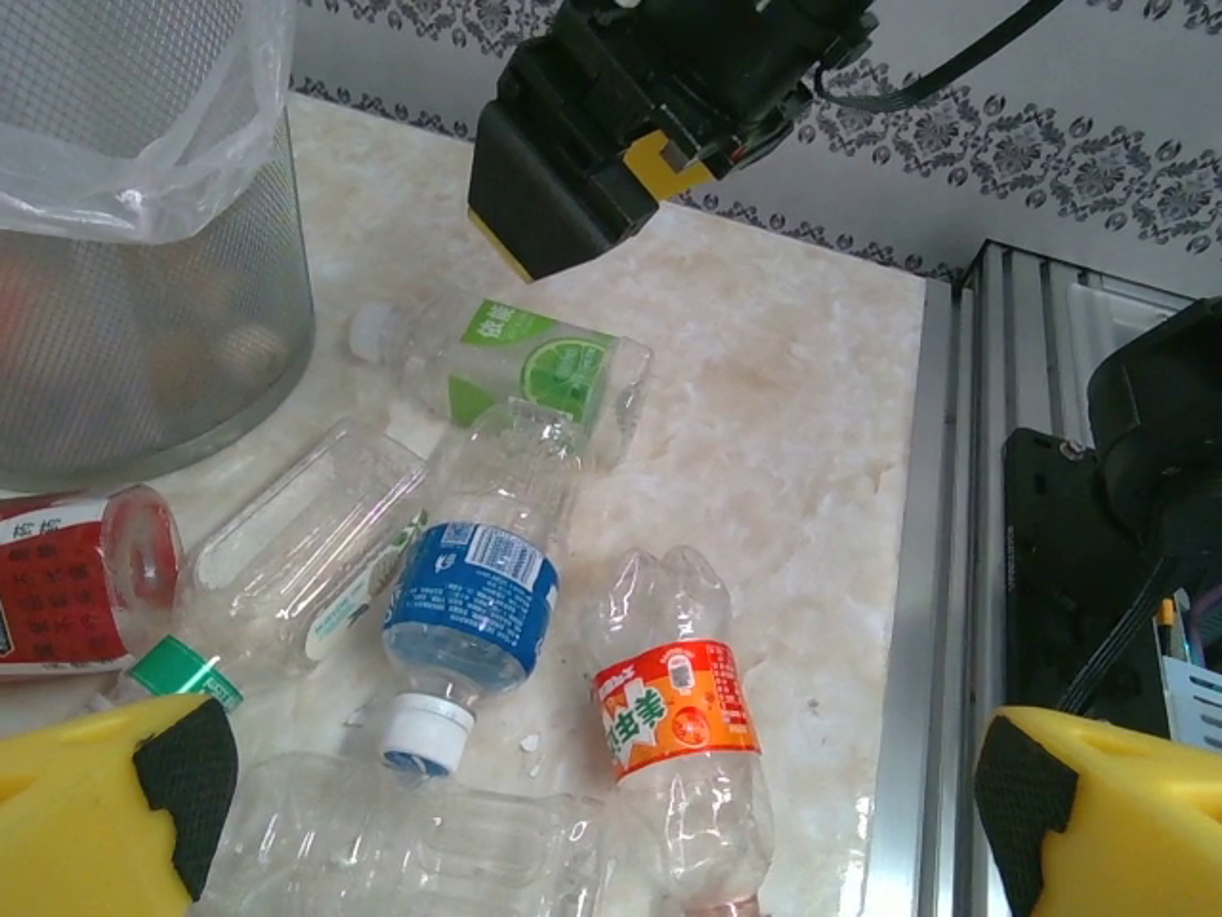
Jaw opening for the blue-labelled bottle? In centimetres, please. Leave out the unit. 6.0
